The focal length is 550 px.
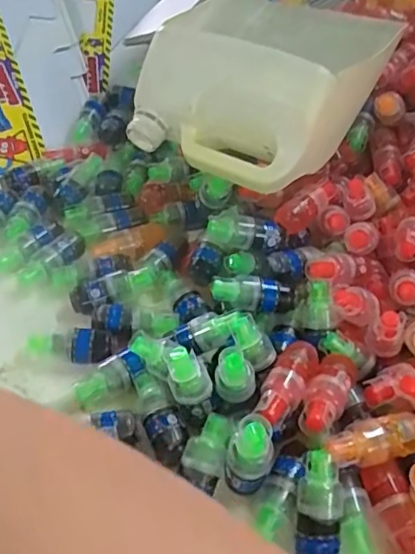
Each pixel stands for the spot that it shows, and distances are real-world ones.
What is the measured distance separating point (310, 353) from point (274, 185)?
0.504ft

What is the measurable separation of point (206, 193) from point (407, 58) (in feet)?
0.96

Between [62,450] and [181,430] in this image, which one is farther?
[181,430]

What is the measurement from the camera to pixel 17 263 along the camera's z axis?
0.55m

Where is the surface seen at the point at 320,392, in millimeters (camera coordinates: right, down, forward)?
(86, 87, 420)

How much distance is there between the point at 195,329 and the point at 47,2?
505mm

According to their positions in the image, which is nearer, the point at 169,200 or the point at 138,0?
the point at 169,200

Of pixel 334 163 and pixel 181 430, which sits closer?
pixel 181 430

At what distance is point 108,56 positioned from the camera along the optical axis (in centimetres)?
76.0

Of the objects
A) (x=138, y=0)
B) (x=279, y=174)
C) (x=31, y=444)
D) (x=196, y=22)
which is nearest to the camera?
(x=31, y=444)

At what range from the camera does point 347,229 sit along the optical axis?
53.4 centimetres

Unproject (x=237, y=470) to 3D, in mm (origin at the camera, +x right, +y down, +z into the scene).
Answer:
(21, 136, 394)

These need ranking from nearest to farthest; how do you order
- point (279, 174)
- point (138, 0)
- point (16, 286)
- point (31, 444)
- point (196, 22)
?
1. point (31, 444)
2. point (279, 174)
3. point (16, 286)
4. point (196, 22)
5. point (138, 0)

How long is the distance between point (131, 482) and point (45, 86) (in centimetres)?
65.6

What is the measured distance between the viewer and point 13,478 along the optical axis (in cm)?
20.7

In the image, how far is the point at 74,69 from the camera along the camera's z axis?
75.6 centimetres

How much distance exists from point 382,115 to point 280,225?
0.20 metres

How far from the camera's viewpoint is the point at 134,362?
47.3cm

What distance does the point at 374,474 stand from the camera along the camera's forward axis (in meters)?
0.41

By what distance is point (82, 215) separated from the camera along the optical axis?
1.980ft

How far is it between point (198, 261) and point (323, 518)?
24.9 cm

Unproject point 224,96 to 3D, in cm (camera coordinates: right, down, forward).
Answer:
(1.6, -16.2, 49.1)

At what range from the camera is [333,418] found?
0.42 m
